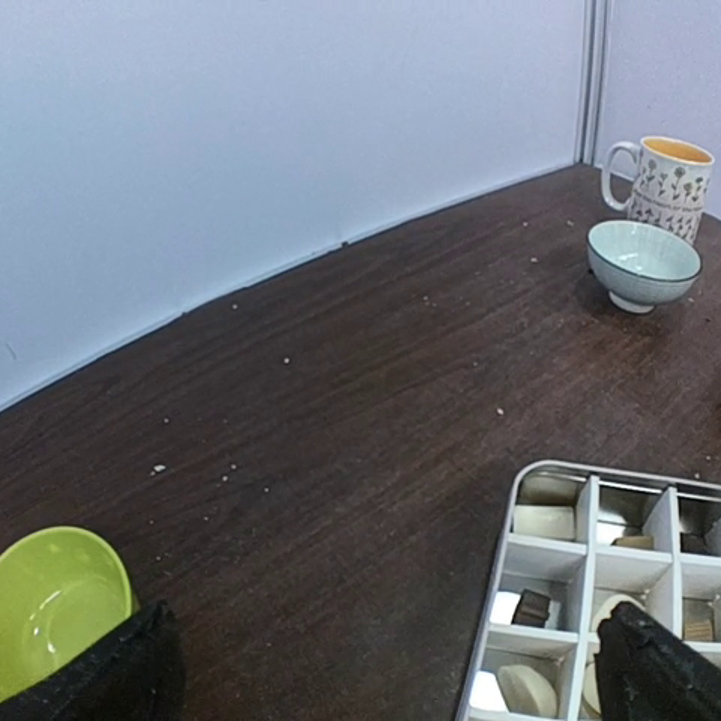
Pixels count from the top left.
how far forward must the claw go to be level with the chocolate at [533, 604]
Answer in cm. Answer in a sentence.
Answer:
The chocolate at [533, 604] is 9.6 centimetres ahead.
fingertips to the green bowl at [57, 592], forward component along the tool axis only (cm)? Tell me briefly.
Answer:
Approx. 10.4 centimetres.
Which way, and how far, should the hand shift sideways to be centered on the green bowl (cm)? Tell me briefly.
Answer:
20.3 centimetres left.
How far to the left or right of where the gripper is pointing is the chocolate at [533, 604] (cm)? Tell me briefly.
Answer:
7.1 centimetres right, approximately.
